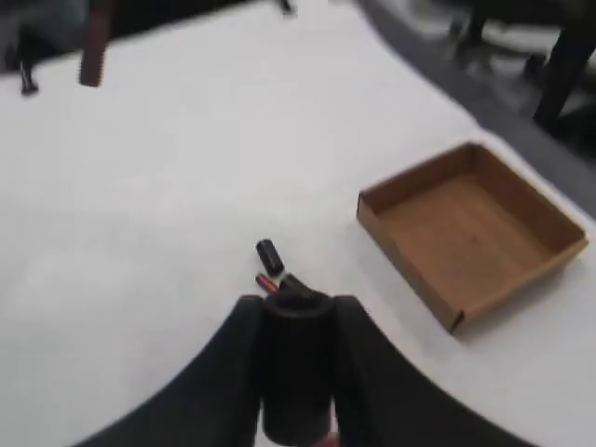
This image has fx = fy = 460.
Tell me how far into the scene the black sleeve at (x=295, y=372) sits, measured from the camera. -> around 10.3 cm
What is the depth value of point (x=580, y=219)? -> around 49.6 cm
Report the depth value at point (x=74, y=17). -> around 111.6 cm
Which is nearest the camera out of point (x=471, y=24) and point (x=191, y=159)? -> point (x=191, y=159)
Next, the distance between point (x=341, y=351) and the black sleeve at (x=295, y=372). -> around 1.2 cm
